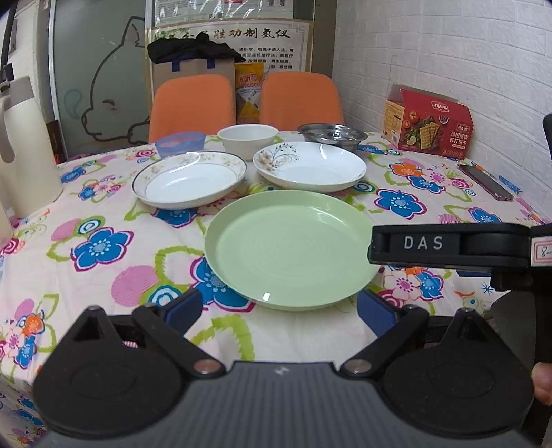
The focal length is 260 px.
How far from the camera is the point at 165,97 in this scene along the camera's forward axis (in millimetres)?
866

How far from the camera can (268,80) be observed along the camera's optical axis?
94.6cm

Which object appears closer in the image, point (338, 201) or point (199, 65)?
point (338, 201)

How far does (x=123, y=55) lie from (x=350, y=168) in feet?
5.004

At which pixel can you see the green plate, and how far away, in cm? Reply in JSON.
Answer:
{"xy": [292, 248], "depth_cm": 27.2}

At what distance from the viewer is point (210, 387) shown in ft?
0.166

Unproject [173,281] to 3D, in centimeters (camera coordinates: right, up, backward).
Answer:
(-10.6, -5.0, -22.5)

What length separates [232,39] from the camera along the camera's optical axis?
113.1 cm

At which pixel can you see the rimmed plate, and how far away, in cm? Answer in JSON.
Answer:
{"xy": [190, 179], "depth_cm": 38.8}

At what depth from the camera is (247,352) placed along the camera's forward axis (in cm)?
17.4

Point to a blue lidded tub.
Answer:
[179,142]

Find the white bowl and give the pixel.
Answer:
[247,136]

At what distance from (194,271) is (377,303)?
0.182 meters

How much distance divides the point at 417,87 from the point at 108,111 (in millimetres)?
1657

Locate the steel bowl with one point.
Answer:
(332, 135)

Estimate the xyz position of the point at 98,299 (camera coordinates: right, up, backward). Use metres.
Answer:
(-0.182, -0.069, -0.196)

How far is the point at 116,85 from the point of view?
112.2 centimetres

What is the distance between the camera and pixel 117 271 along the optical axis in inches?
8.97

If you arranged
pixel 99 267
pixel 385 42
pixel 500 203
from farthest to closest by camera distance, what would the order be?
pixel 385 42 > pixel 500 203 > pixel 99 267

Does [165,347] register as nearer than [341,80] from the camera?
Yes

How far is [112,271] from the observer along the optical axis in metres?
0.228

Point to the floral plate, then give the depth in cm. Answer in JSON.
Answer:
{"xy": [309, 166], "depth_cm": 44.6}

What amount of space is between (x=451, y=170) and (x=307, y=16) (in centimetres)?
127.5
